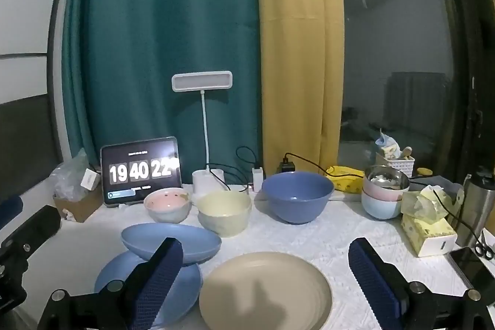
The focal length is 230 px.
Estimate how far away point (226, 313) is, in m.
0.286
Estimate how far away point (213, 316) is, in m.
0.267
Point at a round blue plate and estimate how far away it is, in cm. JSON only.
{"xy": [182, 296], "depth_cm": 29.7}
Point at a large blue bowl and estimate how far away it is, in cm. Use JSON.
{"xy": [305, 193], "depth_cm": 57.4}
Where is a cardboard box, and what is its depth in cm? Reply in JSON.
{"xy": [71, 211], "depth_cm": 44.5}
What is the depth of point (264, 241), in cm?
45.5
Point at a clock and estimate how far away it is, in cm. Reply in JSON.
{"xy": [139, 168], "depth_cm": 58.3}
